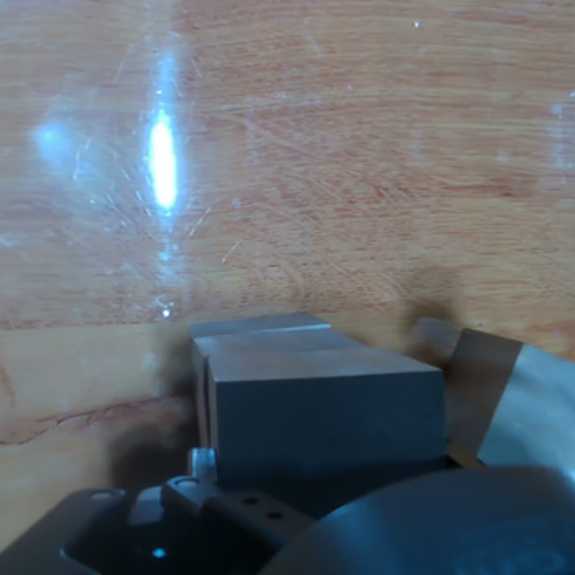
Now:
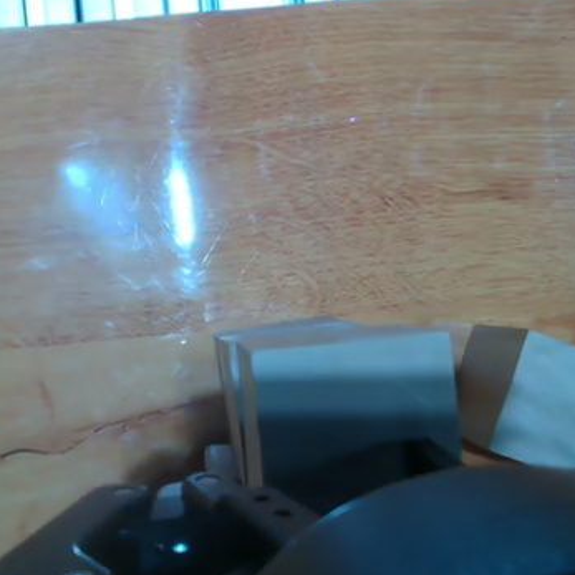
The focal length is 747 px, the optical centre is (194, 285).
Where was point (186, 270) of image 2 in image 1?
[163, 256]
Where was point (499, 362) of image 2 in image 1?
[490, 372]
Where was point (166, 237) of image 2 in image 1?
[143, 219]
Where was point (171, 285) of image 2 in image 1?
[146, 271]
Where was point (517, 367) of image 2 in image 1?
[510, 381]
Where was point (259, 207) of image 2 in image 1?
[244, 192]
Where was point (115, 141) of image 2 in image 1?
[92, 111]
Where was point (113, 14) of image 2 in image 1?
out of view
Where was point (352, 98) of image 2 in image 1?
[351, 78]
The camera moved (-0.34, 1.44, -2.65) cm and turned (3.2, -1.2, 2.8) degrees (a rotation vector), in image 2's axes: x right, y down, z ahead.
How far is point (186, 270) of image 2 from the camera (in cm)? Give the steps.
Same point in image 1: (163, 256)
Lens distortion: small
Without the rotation = (163, 256) rotated by (-3.2, 1.2, -2.8) degrees = (178, 299)
Disparity in y = 299 - 270 = 29 px
Pixels from centre = 299 - 285 = 14 px
Depth = (focal length * move down - pixels from centre * move ahead) / disparity = (747 * 1.44 - 14 * (-2.65)) / 29 = (1075.68 - (-37.1)) / 29 = 1112.78 / 29 = 38.4 cm
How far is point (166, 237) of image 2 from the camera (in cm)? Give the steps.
Same point in image 1: (143, 219)
Lens distortion: small
Without the rotation = (143, 219) rotated by (-3.2, 1.2, -2.8) degrees = (157, 263)
Disparity in y = 263 - 237 = 26 px
Pixels from centre = 263 - 285 = -22 px
Depth = (focal length * move down - pixels from centre * move ahead) / disparity = (747 * 1.44 - (-22) * (-2.65)) / 26 = (1075.68 - 58.3) / 26 = 1017.38 / 26 = 39.1 cm
